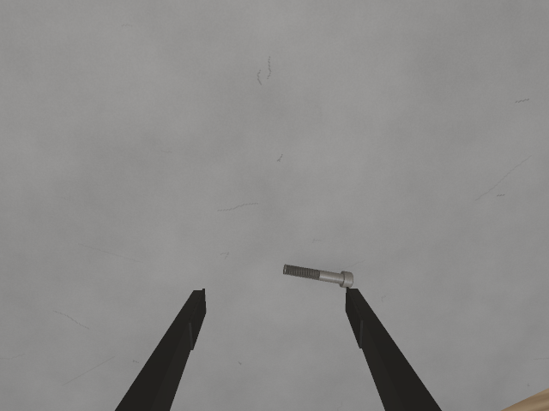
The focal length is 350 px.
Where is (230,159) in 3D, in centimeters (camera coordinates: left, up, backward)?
(2.3, 2.4, -18.2)

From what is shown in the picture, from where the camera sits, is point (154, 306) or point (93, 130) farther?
point (154, 306)

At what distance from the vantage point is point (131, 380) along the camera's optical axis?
220 mm

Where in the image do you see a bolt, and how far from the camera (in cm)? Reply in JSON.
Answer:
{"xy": [321, 275], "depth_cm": 19.7}

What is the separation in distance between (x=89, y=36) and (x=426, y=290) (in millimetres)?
223

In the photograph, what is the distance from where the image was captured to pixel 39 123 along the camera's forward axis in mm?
171

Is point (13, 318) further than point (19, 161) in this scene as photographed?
Yes

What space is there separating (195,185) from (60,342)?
126 millimetres

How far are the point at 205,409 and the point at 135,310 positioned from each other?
0.084m

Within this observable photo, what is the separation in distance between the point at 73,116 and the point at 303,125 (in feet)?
0.366

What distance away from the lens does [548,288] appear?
218mm

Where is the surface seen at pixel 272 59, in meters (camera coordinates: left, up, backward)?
(0.001, 0.069, -0.168)

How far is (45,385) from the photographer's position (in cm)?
21.7

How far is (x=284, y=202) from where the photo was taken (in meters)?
0.190

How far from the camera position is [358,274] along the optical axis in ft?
0.678

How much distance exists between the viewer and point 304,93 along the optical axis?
17.4 centimetres

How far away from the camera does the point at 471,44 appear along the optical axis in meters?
0.172

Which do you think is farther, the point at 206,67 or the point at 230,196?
the point at 230,196
